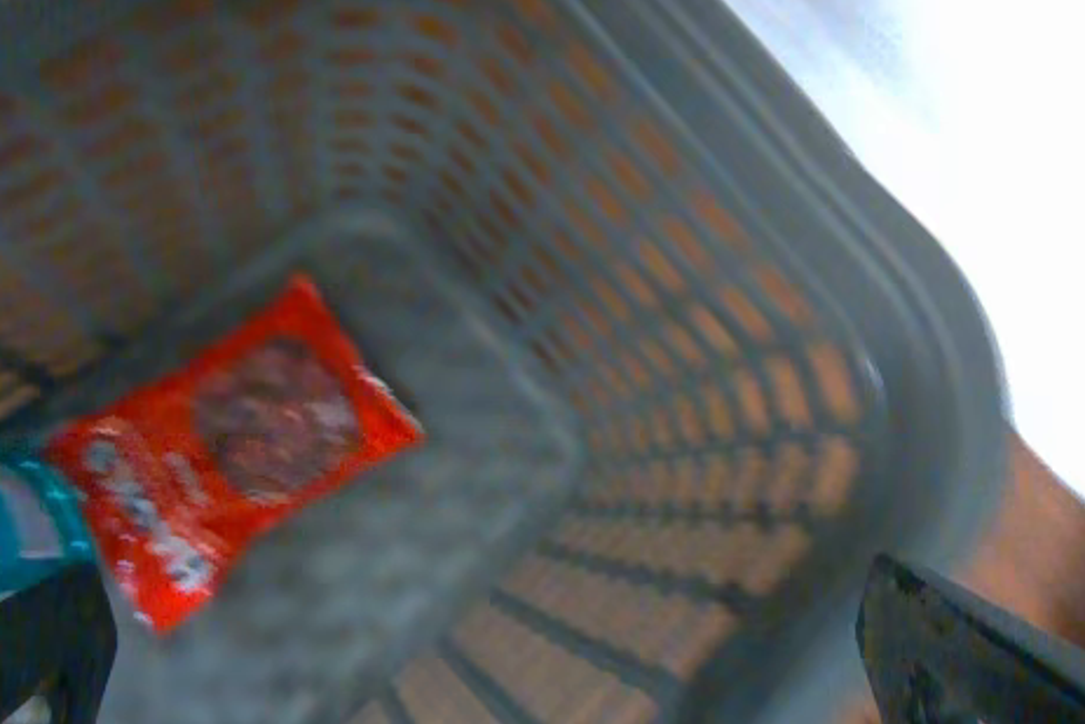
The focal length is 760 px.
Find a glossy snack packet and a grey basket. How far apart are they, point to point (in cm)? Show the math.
Glossy snack packet: pixel (258, 427), depth ≈ 41.0 cm
Grey basket: pixel (139, 108), depth ≈ 27.8 cm
Gap across the image ≈ 13.3 cm
Depth gap = 41.0 - 27.8 = 13.2 cm
Total distance = √(gap across the image² + depth gap²) = √(13.3² + 13.2²) = 18.7 cm
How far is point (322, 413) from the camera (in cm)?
42.3
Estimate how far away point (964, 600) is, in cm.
7.8
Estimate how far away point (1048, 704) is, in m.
0.07
